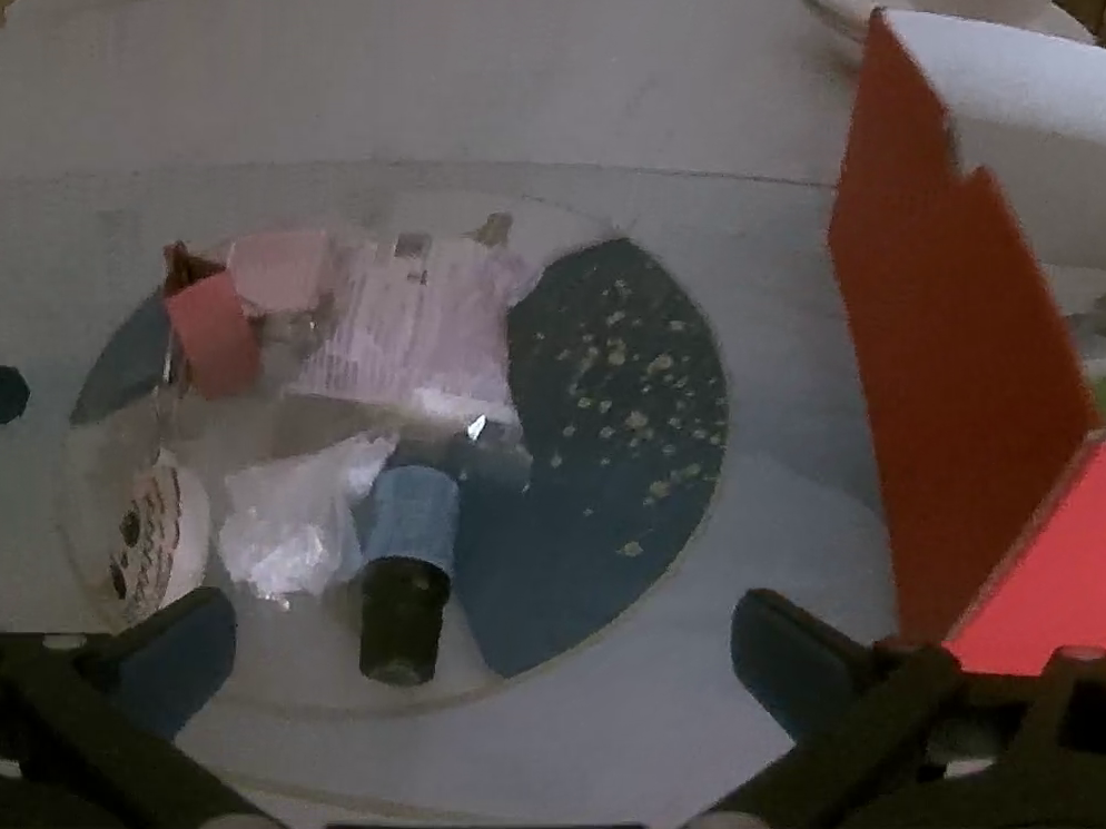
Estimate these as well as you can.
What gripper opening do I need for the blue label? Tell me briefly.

It measures about 24 mm.

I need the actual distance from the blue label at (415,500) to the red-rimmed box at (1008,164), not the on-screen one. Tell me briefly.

The distance is about 277 mm.

